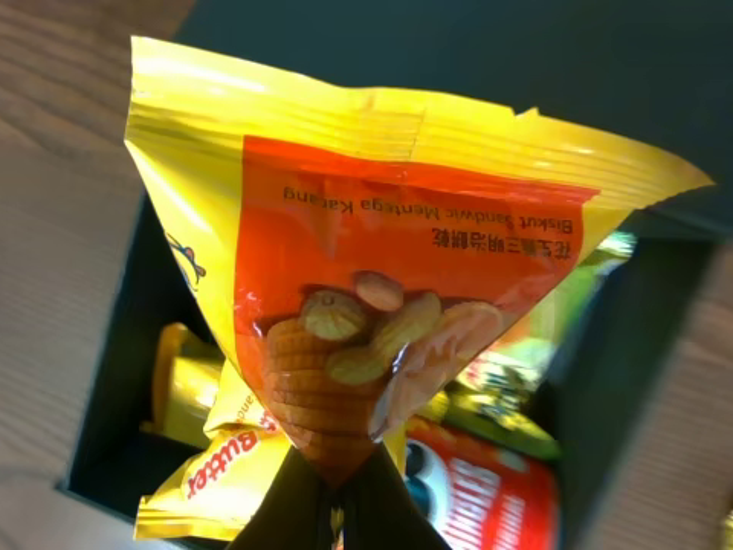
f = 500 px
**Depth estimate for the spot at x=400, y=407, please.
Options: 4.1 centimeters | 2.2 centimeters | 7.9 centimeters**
7.9 centimeters

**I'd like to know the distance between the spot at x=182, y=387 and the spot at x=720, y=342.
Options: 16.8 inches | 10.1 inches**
10.1 inches

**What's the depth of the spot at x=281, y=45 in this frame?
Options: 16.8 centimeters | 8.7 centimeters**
16.8 centimeters

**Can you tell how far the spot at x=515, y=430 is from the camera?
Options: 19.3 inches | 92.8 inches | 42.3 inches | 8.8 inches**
8.8 inches

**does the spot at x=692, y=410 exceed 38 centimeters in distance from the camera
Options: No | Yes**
No

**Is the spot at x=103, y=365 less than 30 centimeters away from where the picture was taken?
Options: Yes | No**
Yes

